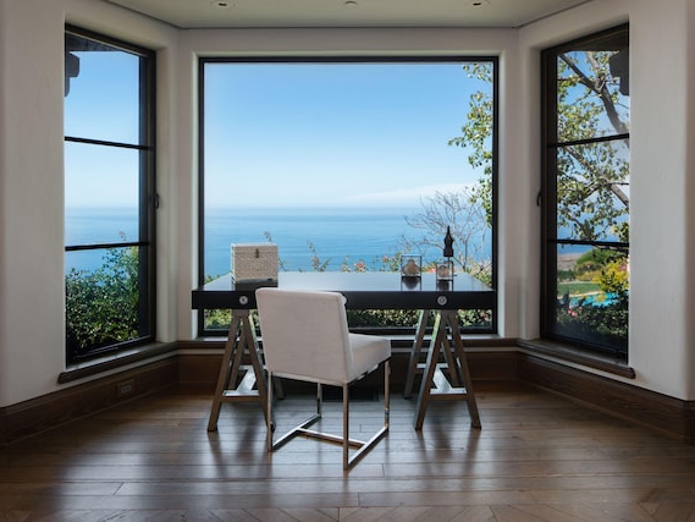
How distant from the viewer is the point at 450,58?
14.3ft

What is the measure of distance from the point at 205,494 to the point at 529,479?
1.43 metres

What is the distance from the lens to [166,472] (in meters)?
2.81

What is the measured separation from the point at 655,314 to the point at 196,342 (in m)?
2.92

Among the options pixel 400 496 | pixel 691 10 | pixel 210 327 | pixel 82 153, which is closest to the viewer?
pixel 400 496

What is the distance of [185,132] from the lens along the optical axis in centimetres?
422

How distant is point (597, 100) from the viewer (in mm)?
3849

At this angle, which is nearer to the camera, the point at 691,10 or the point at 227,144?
the point at 691,10

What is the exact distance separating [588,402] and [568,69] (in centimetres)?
217

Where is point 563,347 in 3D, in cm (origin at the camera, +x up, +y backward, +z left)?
(-57, -402, -143)

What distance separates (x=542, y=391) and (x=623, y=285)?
2.92 ft

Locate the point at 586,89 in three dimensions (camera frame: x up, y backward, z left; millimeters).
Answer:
(1105, -3921, -1547)

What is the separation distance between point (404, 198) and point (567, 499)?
98.0 inches

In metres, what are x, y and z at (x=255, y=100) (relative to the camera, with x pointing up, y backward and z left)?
(1.18, -4.46, 0.67)

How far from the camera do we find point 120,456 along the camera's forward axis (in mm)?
2995

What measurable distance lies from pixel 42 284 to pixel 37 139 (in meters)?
0.78

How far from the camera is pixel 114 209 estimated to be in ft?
12.9

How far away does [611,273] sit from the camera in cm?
380

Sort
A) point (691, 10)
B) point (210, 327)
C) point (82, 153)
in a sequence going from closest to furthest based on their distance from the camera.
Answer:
1. point (691, 10)
2. point (82, 153)
3. point (210, 327)

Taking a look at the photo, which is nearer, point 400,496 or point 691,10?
point 400,496

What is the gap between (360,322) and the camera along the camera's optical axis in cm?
449

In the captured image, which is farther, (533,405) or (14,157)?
(533,405)

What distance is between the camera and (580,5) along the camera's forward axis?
3.75 metres
